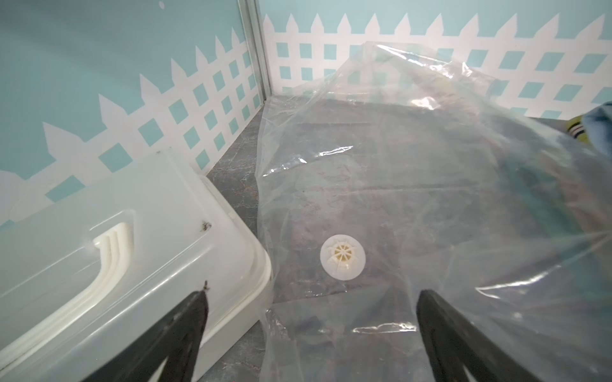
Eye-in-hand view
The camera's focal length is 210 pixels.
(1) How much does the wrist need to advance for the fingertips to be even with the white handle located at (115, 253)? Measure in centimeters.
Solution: ~3.9 centimeters
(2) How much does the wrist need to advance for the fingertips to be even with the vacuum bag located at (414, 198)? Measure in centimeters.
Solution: ~21.2 centimeters
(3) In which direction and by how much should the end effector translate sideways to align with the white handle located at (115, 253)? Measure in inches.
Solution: Left by 4.8 inches
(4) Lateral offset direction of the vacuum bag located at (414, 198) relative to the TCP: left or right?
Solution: Right
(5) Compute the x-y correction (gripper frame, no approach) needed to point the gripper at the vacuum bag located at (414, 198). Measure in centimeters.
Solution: Right by 15.7 centimeters / down by 7.1 centimeters
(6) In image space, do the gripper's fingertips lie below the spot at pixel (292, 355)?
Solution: No
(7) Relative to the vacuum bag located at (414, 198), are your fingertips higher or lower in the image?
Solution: Lower
